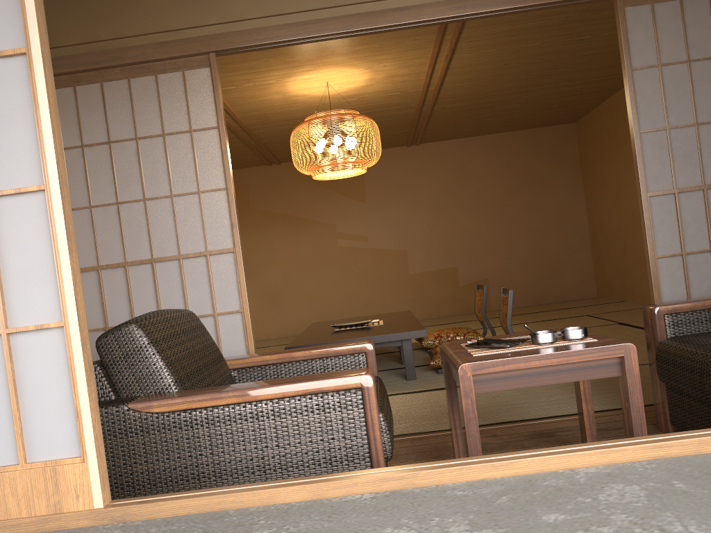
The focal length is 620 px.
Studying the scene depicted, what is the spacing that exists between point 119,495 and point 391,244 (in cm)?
724

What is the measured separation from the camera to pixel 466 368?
1871 mm

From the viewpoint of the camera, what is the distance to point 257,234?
8888mm

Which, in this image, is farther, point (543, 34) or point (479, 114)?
point (479, 114)

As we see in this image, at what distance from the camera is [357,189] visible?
8.84 metres

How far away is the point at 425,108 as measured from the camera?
6797 mm

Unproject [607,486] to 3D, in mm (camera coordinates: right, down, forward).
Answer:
(460, 378, 1123)

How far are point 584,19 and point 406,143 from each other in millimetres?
4038

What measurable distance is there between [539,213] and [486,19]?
473 cm

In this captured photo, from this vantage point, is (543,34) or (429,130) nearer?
(543,34)

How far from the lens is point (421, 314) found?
8.83m

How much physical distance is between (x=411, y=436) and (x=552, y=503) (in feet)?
6.28

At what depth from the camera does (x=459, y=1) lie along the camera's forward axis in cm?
286

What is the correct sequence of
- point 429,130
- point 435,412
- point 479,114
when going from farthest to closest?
point 429,130
point 479,114
point 435,412

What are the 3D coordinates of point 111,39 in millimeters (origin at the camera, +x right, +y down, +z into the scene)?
(-1179, -1158, 2974)

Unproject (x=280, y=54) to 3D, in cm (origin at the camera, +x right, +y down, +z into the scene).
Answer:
(-56, -168, 460)

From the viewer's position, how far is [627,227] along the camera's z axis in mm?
7418

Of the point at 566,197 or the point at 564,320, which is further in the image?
the point at 566,197

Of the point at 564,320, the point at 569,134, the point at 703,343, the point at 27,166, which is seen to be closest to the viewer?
the point at 703,343

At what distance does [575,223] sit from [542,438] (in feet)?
21.9

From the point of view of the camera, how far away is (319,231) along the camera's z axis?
8.86m

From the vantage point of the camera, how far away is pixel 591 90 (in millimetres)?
6967

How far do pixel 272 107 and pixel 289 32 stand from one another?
3.16m
